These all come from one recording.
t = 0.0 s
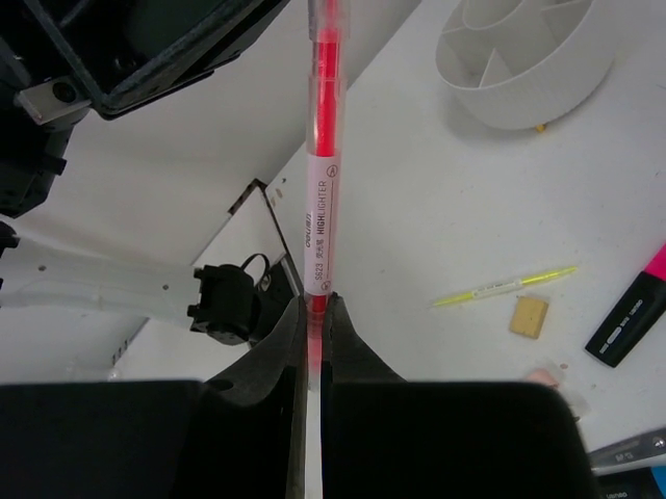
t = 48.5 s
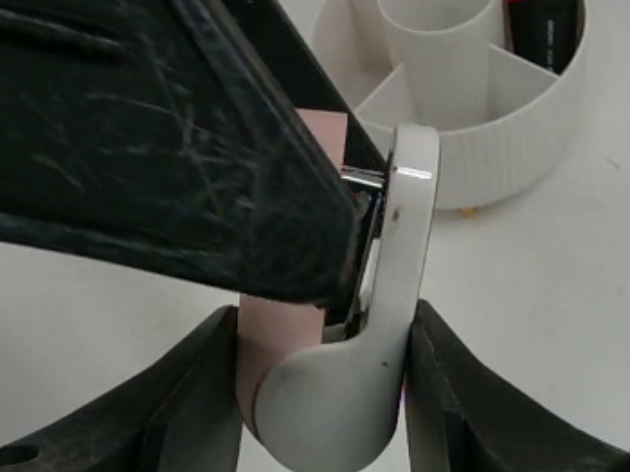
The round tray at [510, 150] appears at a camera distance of 35.5 cm.
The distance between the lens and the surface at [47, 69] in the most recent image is 8.3 cm.
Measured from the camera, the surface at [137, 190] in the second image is 8.4 cm away.
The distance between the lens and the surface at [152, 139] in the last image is 8.3 cm.
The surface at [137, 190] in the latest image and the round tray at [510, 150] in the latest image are 29.8 cm apart.
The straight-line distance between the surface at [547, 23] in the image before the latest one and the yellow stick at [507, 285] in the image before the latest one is 22.9 cm.
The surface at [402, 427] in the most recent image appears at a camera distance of 36.7 cm.
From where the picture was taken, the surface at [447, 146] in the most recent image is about 34.7 cm away.
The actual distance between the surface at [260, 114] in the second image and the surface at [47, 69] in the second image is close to 2.5 cm.
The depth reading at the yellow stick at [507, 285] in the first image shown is 37.8 cm.
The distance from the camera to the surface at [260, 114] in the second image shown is 8.2 cm.
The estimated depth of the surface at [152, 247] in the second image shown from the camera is 8.4 cm.
